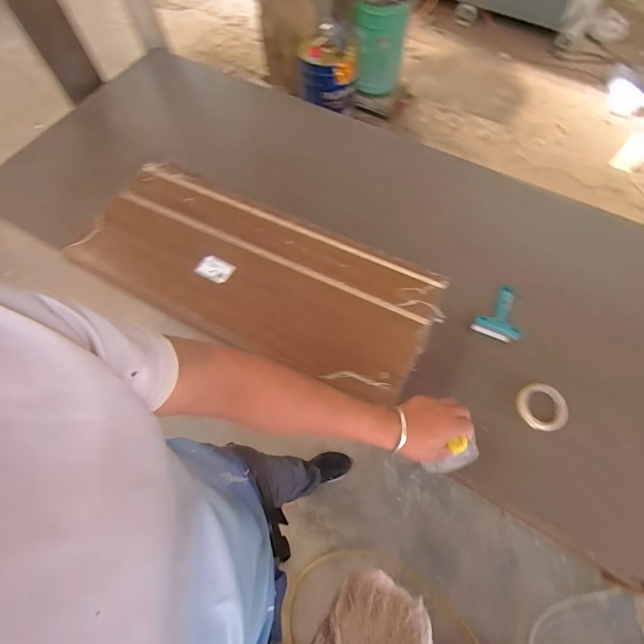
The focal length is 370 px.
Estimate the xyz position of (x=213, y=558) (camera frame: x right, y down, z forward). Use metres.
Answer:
(-0.101, 0.219, 0.347)

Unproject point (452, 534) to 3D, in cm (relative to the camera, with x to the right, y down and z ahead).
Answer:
(44.5, 72.4, 127.6)

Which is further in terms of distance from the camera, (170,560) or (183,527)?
(183,527)

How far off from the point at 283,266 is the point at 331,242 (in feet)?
0.354

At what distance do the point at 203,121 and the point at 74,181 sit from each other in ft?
1.455

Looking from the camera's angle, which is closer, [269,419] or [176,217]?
[269,419]

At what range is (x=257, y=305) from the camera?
2.228 ft

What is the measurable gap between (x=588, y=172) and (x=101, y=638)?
239.9cm

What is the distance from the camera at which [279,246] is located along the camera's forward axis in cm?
73.3

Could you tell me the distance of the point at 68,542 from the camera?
8.37 inches

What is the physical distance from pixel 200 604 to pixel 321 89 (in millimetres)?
1854

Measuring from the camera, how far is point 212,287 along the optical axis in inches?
27.30

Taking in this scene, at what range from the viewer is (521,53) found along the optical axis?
7.268 ft

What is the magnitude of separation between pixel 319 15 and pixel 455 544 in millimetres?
2144

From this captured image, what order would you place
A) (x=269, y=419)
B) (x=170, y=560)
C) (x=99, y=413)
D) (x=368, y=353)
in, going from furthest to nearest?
(x=368, y=353)
(x=269, y=419)
(x=170, y=560)
(x=99, y=413)

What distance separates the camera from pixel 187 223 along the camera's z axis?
76.9cm

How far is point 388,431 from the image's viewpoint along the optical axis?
0.506 m

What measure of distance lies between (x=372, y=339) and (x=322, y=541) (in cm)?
94.3

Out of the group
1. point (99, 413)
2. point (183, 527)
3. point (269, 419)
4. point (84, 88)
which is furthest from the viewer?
point (84, 88)

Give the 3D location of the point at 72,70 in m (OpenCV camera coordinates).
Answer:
(-0.864, -0.871, 1.297)

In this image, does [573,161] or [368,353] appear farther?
[573,161]

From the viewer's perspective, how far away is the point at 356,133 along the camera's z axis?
1.149m

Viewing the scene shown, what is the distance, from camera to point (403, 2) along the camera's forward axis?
170.3cm
